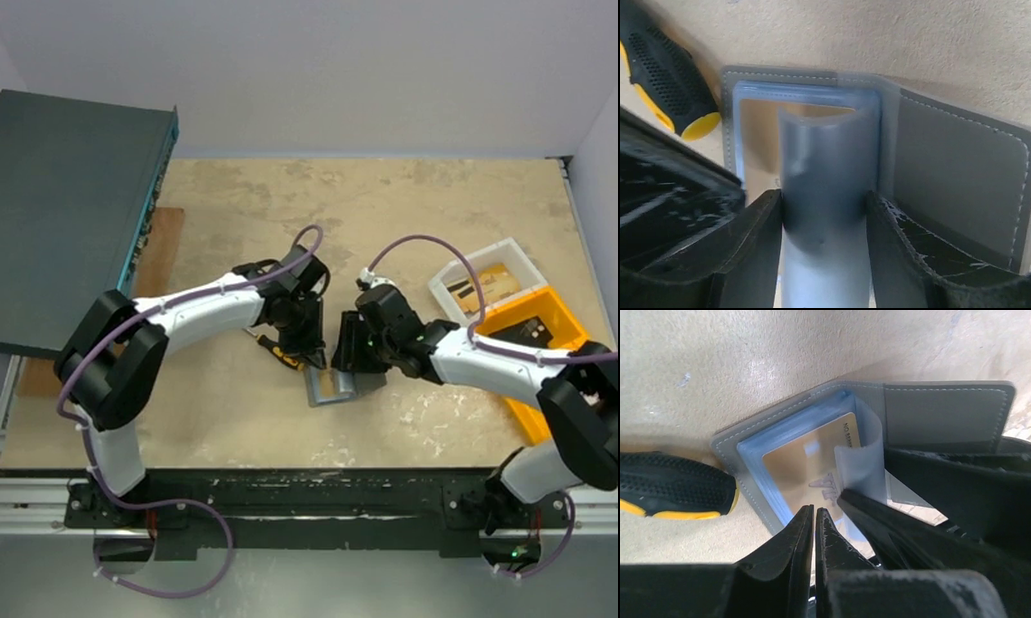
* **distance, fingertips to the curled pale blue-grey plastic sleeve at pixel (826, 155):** 3 centimeters.
